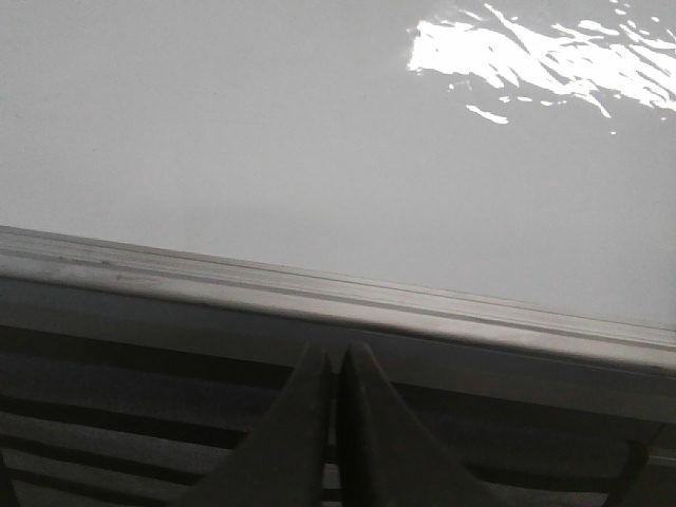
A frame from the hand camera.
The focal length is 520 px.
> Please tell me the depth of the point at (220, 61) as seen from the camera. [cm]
22.5 cm.
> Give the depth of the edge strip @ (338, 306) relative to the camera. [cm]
21.5 cm.
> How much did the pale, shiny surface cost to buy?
I can't tell what it cost from a photo.
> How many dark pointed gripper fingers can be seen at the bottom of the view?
Two fingers.
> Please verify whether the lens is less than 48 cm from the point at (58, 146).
Yes.
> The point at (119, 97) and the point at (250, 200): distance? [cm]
7.1 cm.
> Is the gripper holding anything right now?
No, the gripper doesn't appear to be holding anything.
